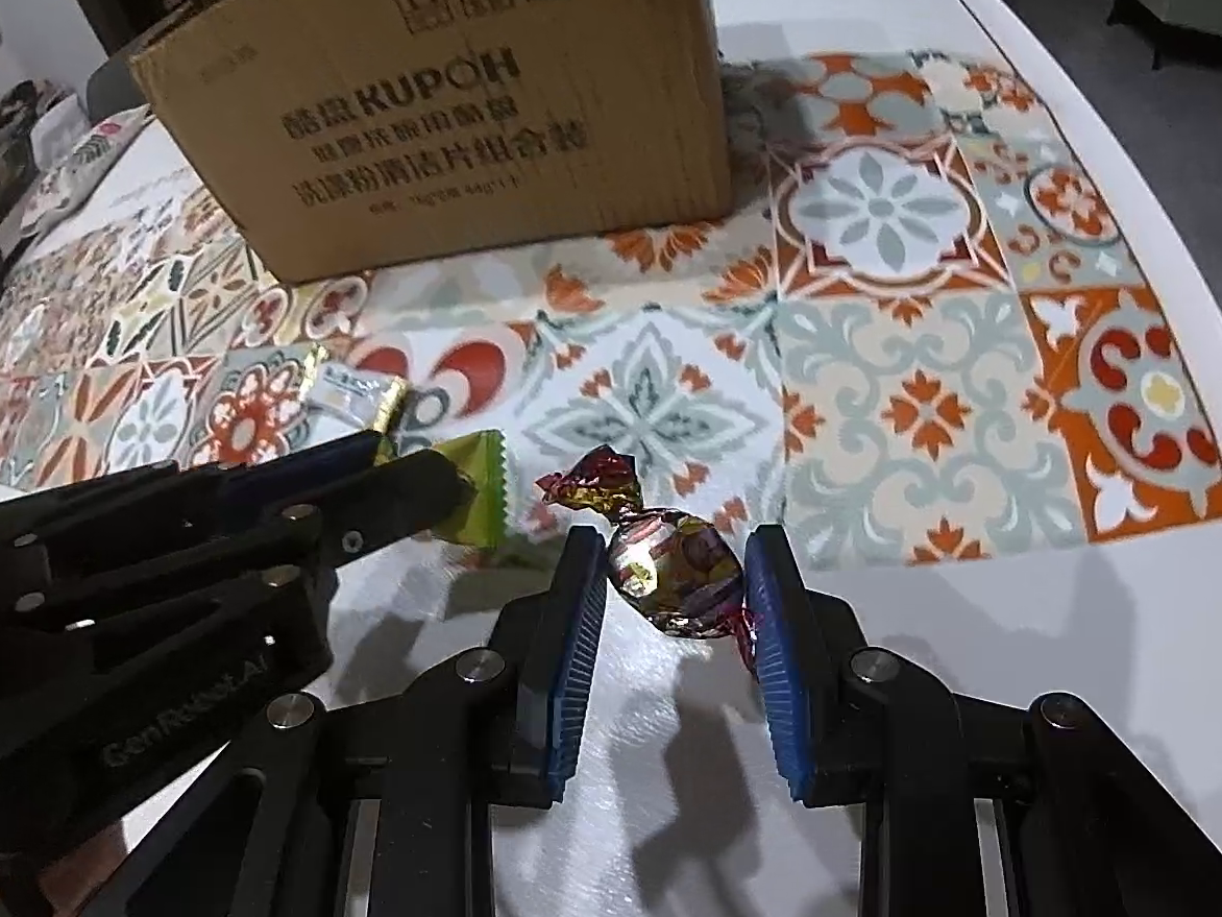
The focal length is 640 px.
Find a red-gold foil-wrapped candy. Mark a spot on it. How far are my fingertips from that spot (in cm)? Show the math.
Where the fingertips would meet: at (680, 548), depth ≈ 12.9 cm
Red-gold foil-wrapped candy: at (674, 568), depth ≈ 10.8 cm
Ahead = object depth − fingertip depth = 10.8 − 12.9 = -2.1 cm
Right of the fingertips ≈ -0.1 cm
Down from the fingertips ≈ -0.3 cm
Total distance = √(ahead² + right² + down²) = √((-2.1)² + (-0.1)² + (-0.3)²) = 2.1 cm
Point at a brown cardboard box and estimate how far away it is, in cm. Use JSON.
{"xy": [477, 54], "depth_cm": 19.1}
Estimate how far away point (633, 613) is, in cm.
17.2
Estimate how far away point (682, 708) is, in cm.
15.4
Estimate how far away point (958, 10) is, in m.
0.36
